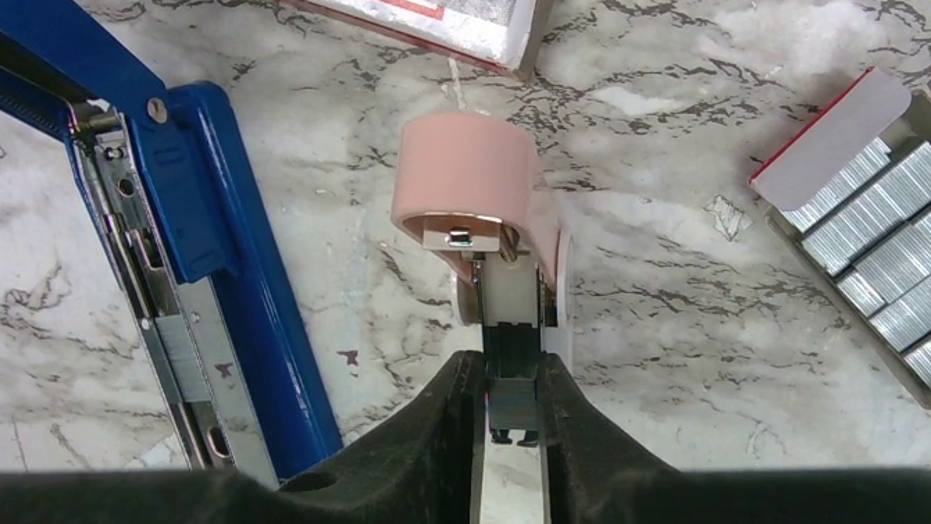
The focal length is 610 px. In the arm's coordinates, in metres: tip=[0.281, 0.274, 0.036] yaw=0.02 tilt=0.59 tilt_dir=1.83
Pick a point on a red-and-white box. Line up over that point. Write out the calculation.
Red-and-white box: at (460, 3)
Spot straight below the gripper: (510, 364)
Error right in the picture ~ -0.009 m
Error up in the picture ~ 0.082 m
Picture right, in the arm's axes = (cos(yaw), sin(yaw)) = (cos(0.02), sin(0.02)) = (1.000, 0.020)
Picture up, in the arm's axes = (-sin(yaw), cos(yaw)) = (-0.020, 1.000)
Move = error right * picture right + error up * picture up = -0.009 * (1.000, 0.020) + 0.082 * (-0.020, 1.000) = (-0.011, 0.082) m
Goal = tip + move = (0.281, 0.274) + (-0.011, 0.082) = (0.270, 0.356) m
Distance to move = sqrt((-0.011)**2 + 0.082**2) = 0.083 m
Already lined up (within 0.02 m)? 0.083 >= 0.02, so no
